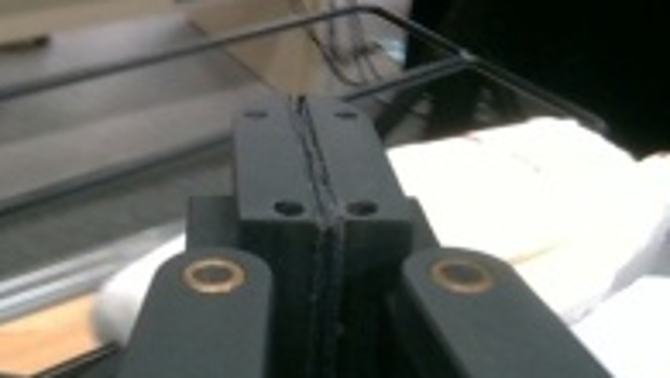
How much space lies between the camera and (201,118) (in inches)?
71.38

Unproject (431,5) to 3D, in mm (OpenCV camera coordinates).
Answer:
(205, -402, 1647)

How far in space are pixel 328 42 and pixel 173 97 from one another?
1.379 feet

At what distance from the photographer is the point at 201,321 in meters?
0.066

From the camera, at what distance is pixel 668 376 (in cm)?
53.6

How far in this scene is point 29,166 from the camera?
1.555 m

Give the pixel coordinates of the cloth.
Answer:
(523, 201)

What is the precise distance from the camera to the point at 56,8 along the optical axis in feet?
4.530

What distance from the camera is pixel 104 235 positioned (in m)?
1.433

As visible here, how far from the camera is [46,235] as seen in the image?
141.0 cm

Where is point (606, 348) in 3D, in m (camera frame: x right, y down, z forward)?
(0.178, 0.105, 0.548)

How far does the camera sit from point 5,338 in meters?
0.480

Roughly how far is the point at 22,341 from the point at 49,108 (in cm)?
139.8

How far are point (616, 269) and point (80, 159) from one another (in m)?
1.577

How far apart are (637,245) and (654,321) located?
453 mm
